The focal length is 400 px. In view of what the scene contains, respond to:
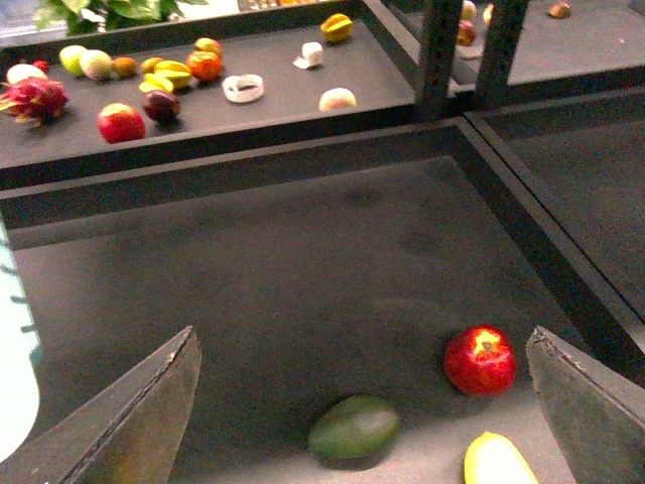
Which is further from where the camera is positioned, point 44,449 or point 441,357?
point 441,357

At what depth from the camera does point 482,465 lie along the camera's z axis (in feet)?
1.28

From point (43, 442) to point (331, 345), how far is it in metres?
0.47

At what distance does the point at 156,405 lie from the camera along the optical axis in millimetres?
78

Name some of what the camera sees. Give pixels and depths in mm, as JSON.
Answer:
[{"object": "apple", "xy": [481, 360], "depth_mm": 436}]

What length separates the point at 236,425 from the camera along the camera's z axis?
45.6cm

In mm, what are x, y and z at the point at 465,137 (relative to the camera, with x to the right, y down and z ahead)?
(259, -199, 727)

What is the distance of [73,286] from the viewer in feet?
2.00

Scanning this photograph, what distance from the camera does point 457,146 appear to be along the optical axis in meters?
0.76

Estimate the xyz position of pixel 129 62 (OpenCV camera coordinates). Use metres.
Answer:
(-0.525, -0.503, 1.081)

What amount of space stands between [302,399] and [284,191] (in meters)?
0.38

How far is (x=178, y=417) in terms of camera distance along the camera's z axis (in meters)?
0.09

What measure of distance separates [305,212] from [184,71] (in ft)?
1.96

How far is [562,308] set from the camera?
1.756 feet

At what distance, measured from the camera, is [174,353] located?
0.09 meters

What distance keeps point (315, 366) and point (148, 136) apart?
663 millimetres

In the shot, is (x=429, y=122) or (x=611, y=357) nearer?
(x=611, y=357)

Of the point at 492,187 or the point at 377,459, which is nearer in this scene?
the point at 377,459
